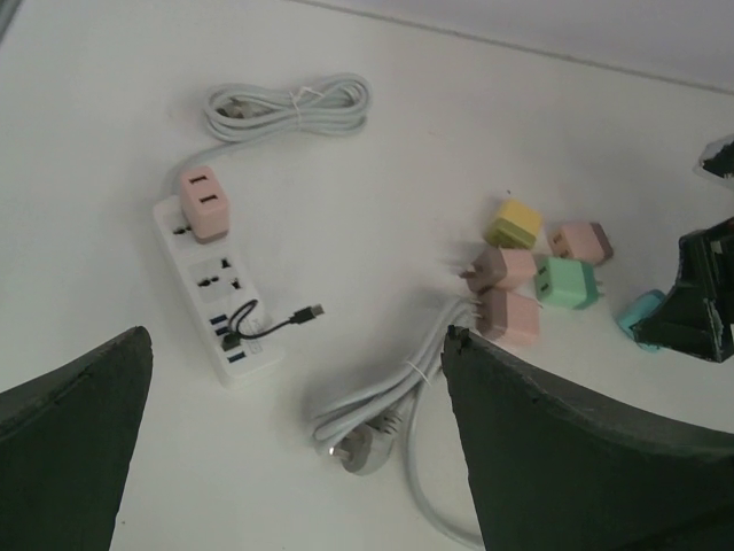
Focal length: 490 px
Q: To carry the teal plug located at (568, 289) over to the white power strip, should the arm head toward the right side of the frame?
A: no
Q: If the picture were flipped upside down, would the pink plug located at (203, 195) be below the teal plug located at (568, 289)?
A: yes
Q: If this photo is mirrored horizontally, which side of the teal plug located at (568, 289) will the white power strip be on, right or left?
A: right
